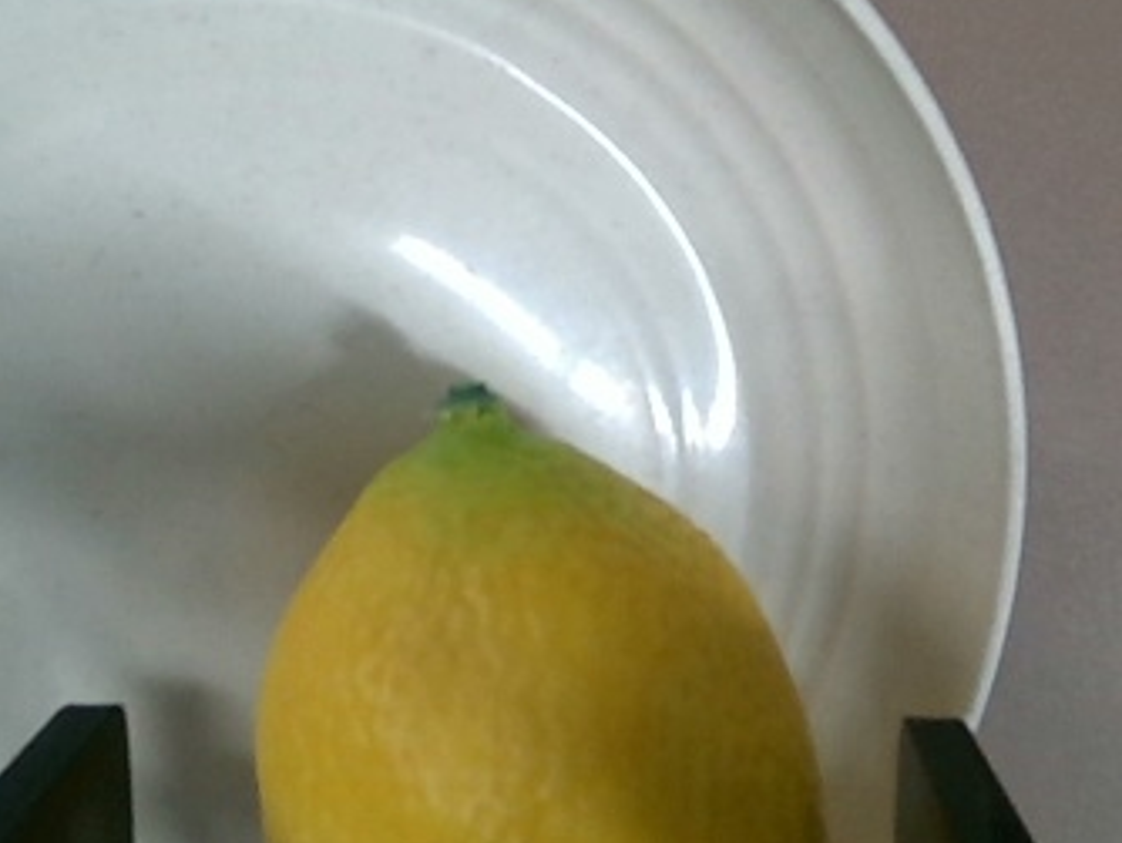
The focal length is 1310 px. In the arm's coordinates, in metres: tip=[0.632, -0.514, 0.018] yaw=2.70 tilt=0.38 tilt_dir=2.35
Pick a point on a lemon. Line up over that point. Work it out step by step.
Lemon: at (539, 767)
Where the gripper would land: (516, 778)
Gap right in the image ≈ -0.008 m
Gap up in the image ≈ 0.027 m
Image right, in the arm's axes = (cos(yaw), sin(yaw)) = (cos(2.70), sin(2.70)) = (-0.904, 0.427)
Image up, in the arm's axes = (-sin(yaw), cos(yaw)) = (-0.427, -0.904)
Move = gap right · image right + gap up · image up = -0.008 · (-0.904, 0.427) + 0.027 · (-0.427, -0.904) = (-0.004, -0.028) m
Goal = tip + move = (0.632, -0.514) + (-0.004, -0.028) = (0.628, -0.542) m
Length of the move = √((-0.004)² + (-0.028)²) = 0.028 m
Lined up to begin with (within 0.02 m)? 0.028 ≥ 0.02, so no
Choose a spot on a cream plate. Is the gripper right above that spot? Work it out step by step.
Cream plate: at (62, 102)
Where the gripper would land: (516, 778)
Gap right in the image ≈ -0.045 m
Gap up in the image ≈ 0.087 m
Image right, in the arm's axes = (cos(yaw), sin(yaw)) = (cos(2.70), sin(2.70)) = (-0.904, 0.427)
Image up, in the arm's axes = (-sin(yaw), cos(yaw)) = (-0.427, -0.904)
Move = gap right · image right + gap up · image up = -0.045 · (-0.904, 0.427) + 0.087 · (-0.427, -0.904) = (0.004, -0.098) m
Goal = tip + move = (0.632, -0.514) + (0.004, -0.098) = (0.636, -0.612) m
Length of the move = √(0.004² + (-0.098)²) = 0.098 m
Lined up (within 0.02 m)? 0.098 ≥ 0.02, so no
